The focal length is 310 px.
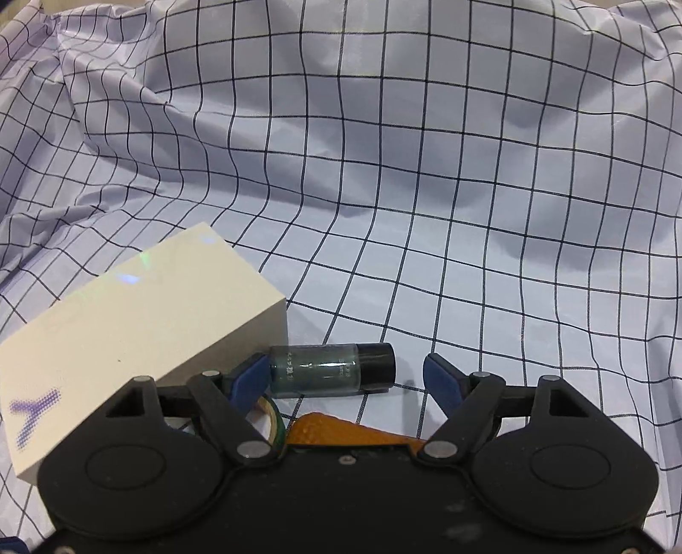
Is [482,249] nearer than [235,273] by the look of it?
No

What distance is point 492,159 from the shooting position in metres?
0.237

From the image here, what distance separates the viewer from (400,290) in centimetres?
23.6

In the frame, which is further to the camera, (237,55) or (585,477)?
(237,55)

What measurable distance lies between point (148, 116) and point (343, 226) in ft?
0.756

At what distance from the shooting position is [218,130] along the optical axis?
0.244m

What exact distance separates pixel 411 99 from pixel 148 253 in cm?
22.2

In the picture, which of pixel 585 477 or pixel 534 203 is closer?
pixel 585 477

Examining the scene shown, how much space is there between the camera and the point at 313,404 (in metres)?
0.171

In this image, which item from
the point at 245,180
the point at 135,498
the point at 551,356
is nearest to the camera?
the point at 135,498

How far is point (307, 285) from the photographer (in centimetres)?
23.6

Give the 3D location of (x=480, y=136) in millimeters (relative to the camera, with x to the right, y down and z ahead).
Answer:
(107, -119, 229)

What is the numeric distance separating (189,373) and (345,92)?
0.761ft

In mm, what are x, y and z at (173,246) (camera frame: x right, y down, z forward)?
(-111, -22, 178)

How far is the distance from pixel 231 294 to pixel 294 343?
0.195ft

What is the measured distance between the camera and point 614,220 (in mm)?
202

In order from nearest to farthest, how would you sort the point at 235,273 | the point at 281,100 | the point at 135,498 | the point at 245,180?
the point at 135,498
the point at 235,273
the point at 281,100
the point at 245,180

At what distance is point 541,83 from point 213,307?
28.5cm

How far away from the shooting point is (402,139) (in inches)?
9.65

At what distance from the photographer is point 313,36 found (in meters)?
0.205

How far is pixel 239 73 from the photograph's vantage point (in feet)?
0.756

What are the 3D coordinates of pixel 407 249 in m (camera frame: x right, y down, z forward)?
(0.048, -0.026, 0.265)

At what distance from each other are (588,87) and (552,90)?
37mm
